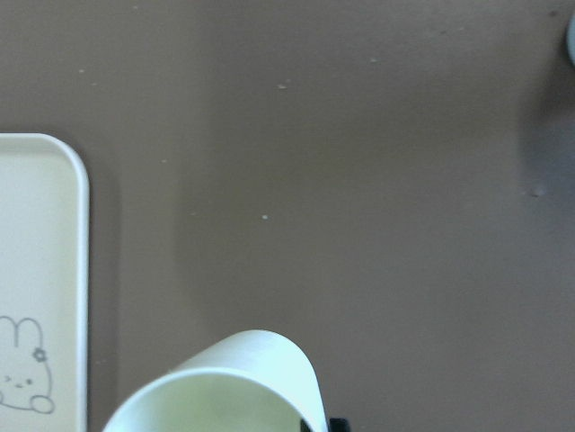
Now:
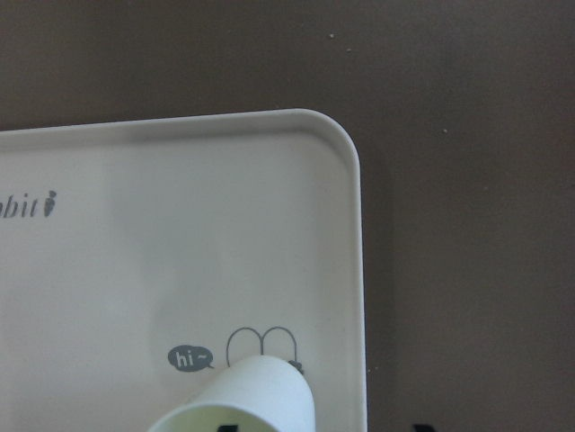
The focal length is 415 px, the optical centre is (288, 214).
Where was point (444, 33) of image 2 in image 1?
[167, 72]
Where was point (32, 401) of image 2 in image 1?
out of view
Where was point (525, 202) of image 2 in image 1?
[222, 225]
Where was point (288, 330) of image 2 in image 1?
[35, 323]
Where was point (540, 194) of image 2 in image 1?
[234, 220]
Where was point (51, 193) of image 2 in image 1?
out of view
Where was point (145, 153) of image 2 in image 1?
out of view
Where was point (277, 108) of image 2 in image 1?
[36, 129]
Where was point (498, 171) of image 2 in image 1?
[203, 197]
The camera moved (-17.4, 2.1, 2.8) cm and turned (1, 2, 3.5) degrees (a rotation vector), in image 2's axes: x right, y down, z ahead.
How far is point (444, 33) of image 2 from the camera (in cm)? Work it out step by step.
In image 1: (167, 72)
Lens distortion: small
Corrected for the turn = (167, 72) rotated by (-1, -2, -3.5) degrees = (144, 87)
Parallax in x = 144 - 444 = -300 px
Pixels from centre = 144 - 288 = -144 px
Depth = (focal length * move right - pixels from centre * move ahead) / parallax = (415 * (-17.4) - (-144) * 2.8) / (-300) = (-7221 - (-403.2)) / (-300) = -6817.8 / (-300) = 22.7 cm
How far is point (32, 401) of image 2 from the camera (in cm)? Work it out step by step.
In image 1: out of view, so can't triangulate
Depth by eye ~ 27.0 cm
